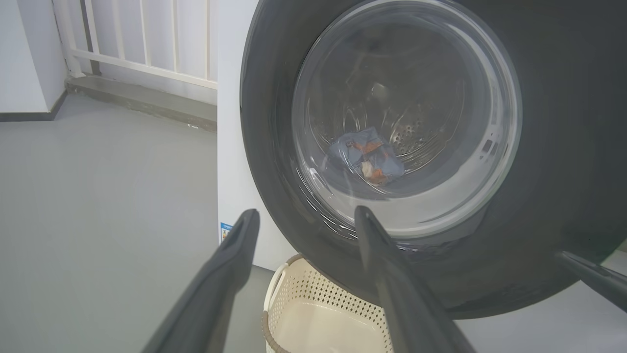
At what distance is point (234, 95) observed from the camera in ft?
1.368

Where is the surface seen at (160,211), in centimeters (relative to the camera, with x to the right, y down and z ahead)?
(-50.6, 6.8, 76.0)

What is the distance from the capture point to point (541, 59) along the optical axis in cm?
28.5

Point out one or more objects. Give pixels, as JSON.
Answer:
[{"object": "white railing", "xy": [146, 38]}]

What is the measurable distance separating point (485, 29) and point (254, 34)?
311 millimetres

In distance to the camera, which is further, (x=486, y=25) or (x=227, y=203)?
(x=227, y=203)

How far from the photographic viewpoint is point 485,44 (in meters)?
0.328

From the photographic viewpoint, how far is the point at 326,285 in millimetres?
579

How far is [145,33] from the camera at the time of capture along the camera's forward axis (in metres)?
1.141

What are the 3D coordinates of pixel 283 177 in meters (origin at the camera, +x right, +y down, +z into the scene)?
(-0.062, -0.023, 0.447)

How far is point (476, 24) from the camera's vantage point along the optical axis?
305 millimetres

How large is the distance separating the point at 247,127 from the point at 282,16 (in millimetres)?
172

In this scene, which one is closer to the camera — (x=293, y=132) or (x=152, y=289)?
(x=293, y=132)

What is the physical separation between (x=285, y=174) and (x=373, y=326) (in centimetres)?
43.2

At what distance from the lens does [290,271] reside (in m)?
0.529

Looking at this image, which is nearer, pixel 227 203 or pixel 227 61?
pixel 227 61

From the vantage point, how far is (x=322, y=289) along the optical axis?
1.928ft

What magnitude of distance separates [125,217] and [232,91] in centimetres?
57.6
